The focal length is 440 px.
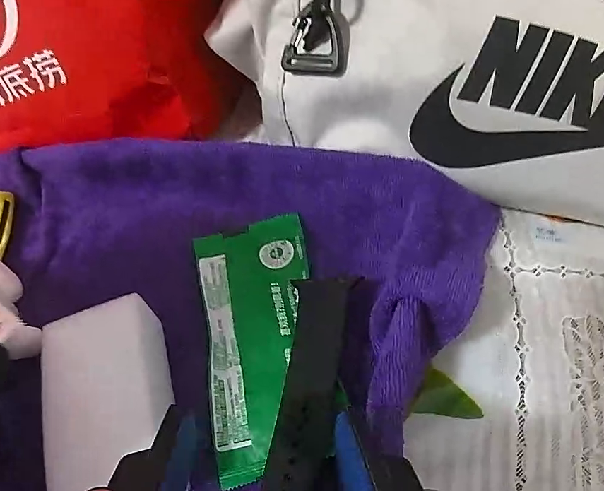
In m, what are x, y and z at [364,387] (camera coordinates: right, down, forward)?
(0.024, 0.053, 0.156)

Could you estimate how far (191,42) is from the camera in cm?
24.4

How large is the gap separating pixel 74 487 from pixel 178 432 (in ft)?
0.22

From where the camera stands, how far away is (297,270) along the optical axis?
0.20 meters

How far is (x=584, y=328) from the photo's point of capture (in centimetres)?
16.9

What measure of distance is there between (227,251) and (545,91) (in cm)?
17.0

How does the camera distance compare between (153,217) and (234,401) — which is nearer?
(234,401)

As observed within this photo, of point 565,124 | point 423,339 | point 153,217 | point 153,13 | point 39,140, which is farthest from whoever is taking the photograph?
point 39,140

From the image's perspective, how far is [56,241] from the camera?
246 millimetres

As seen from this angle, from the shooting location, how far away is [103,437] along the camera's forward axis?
13.1 cm

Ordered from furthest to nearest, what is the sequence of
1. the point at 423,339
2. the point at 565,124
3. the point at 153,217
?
the point at 153,217 → the point at 565,124 → the point at 423,339

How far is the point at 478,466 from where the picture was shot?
142 mm

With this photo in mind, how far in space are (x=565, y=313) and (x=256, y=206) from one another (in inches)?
6.42

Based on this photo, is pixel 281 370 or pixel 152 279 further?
pixel 152 279

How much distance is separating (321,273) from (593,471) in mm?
150

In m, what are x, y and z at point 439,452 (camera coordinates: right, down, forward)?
(0.054, 0.077, 0.147)

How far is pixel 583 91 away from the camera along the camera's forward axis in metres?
0.16

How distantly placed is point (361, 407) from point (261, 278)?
0.252 feet

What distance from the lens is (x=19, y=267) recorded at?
0.24 meters

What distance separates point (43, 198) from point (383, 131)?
0.762 feet

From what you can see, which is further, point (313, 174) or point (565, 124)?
point (313, 174)

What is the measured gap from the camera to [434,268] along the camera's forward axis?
0.515 feet

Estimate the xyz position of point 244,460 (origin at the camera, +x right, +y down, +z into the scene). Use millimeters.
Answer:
(-21, 79, 146)
